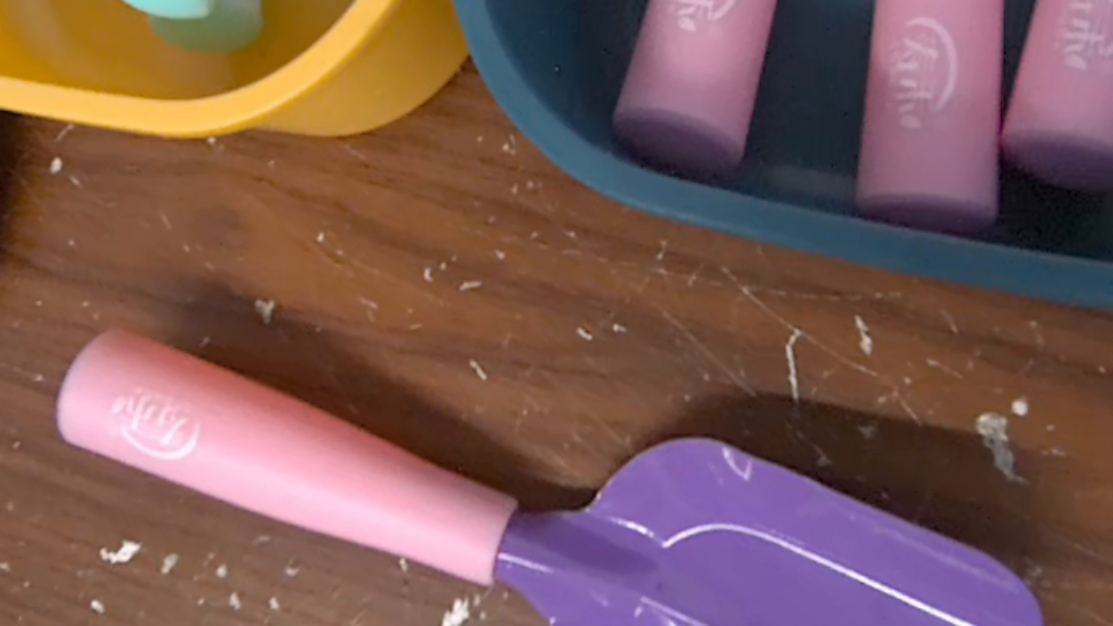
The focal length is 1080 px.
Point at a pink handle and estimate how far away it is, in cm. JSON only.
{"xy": [154, 408], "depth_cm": 23.5}
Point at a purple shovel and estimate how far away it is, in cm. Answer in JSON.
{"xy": [721, 588], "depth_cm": 21.2}
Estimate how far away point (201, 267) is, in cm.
27.2
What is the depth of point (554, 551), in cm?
22.4
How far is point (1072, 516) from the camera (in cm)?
21.0
